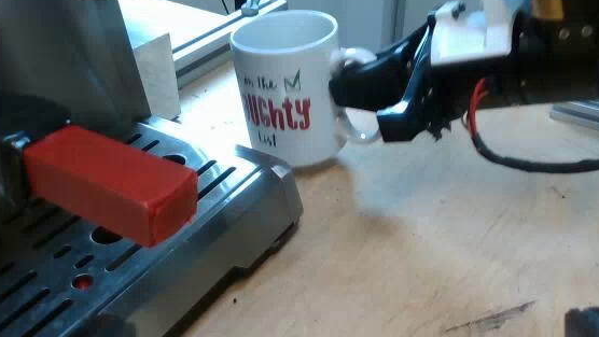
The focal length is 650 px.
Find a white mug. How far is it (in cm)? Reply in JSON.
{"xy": [287, 86], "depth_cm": 46.1}
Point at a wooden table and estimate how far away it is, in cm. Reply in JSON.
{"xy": [437, 296], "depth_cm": 41.8}
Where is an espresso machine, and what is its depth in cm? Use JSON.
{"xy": [60, 38], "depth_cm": 38.9}
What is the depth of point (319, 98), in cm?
47.5
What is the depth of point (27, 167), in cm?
18.4
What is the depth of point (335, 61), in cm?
46.9
